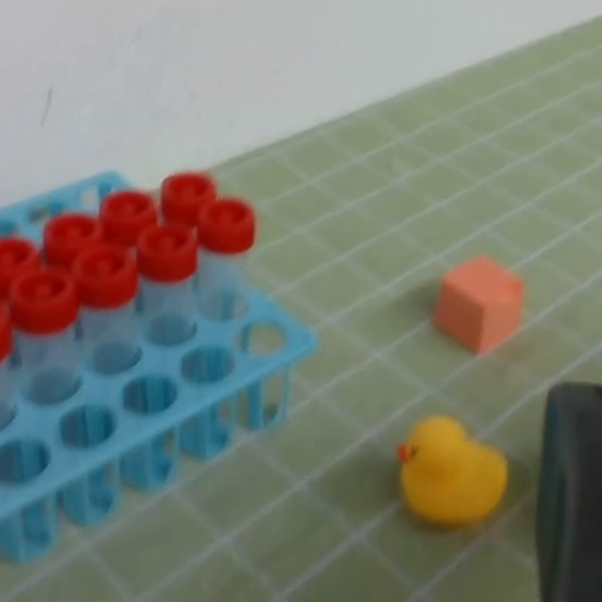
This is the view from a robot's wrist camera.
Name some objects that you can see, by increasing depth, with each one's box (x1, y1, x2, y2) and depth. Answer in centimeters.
- yellow rubber duck: [397, 416, 507, 526]; 48.8 cm
- orange cube: [435, 255, 524, 354]; 59.5 cm

